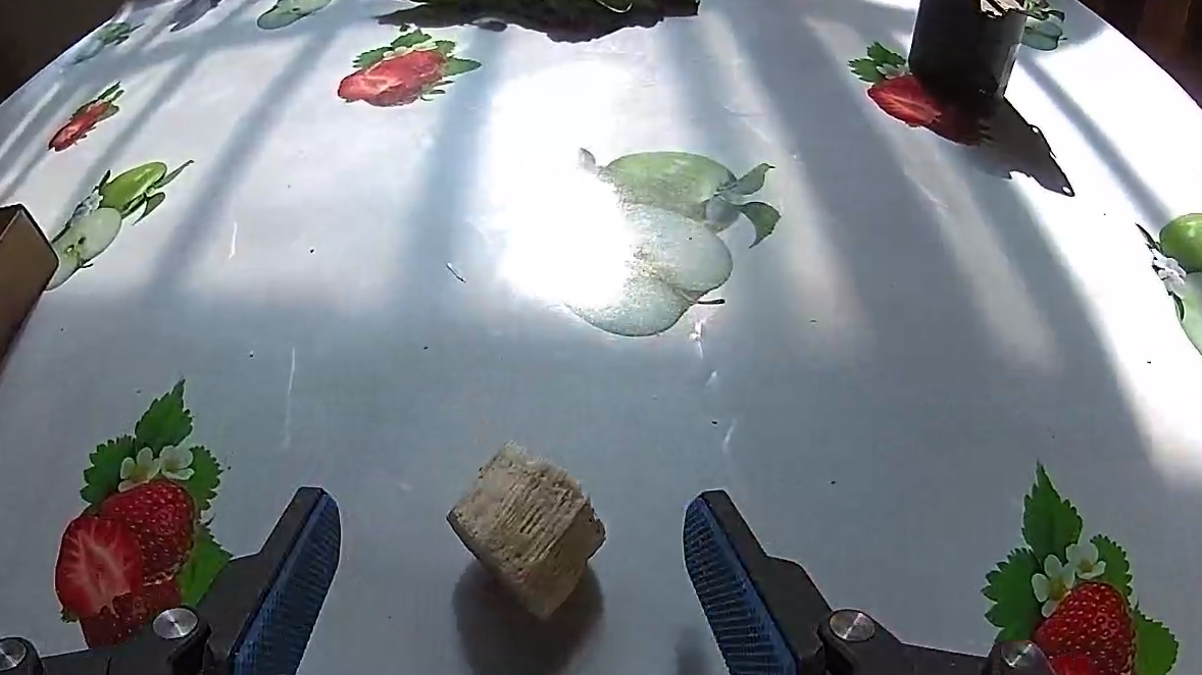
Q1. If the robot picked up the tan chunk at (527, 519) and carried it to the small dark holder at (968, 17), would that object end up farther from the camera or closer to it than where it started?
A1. farther

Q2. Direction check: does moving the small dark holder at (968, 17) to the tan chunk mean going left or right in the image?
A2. left

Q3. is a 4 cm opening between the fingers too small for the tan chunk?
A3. no

